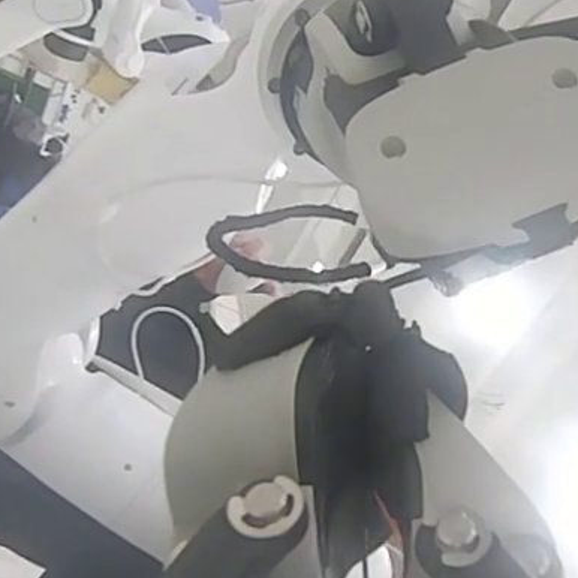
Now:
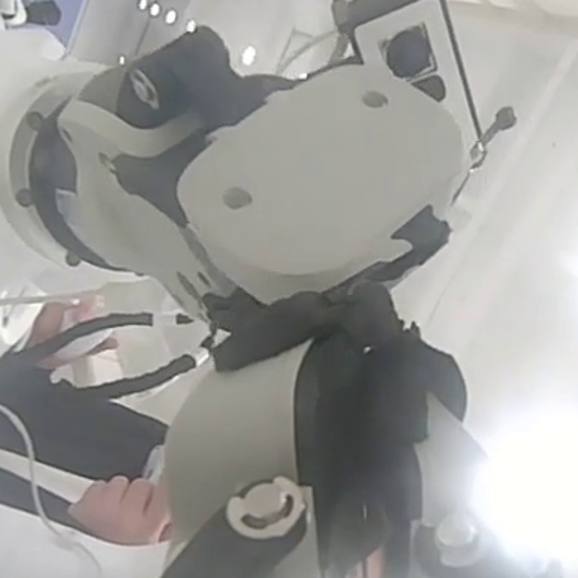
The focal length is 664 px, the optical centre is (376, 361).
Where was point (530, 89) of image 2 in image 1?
out of view
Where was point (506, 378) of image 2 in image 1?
out of view
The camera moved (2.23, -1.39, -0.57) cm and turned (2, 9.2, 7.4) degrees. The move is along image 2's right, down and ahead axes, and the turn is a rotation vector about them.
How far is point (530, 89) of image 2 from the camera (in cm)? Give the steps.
Match in image 1: out of view, so can't triangulate
Estimated depth ≈ 648.4 cm
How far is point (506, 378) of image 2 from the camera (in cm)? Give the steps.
Match in image 1: out of view, so can't triangulate
Estimated depth ≈ 587.6 cm
